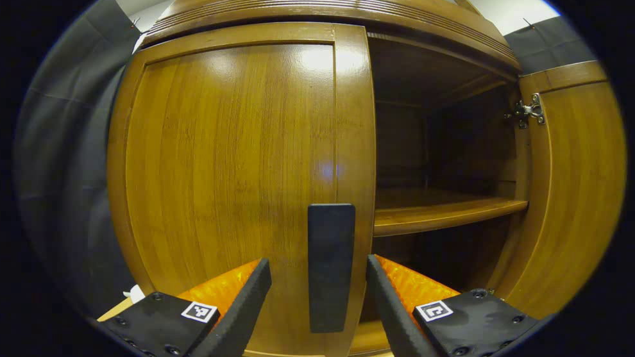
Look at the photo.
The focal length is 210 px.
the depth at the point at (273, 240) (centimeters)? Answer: Looks like 16.9 cm.
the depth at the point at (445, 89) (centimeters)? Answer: Looks like 29.9 cm.
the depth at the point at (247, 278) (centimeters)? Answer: Looks like 11.4 cm.
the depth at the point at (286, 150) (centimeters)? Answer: Looks like 16.4 cm.
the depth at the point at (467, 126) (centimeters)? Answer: Looks like 33.9 cm.
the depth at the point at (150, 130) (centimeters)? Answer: Looks like 15.0 cm.
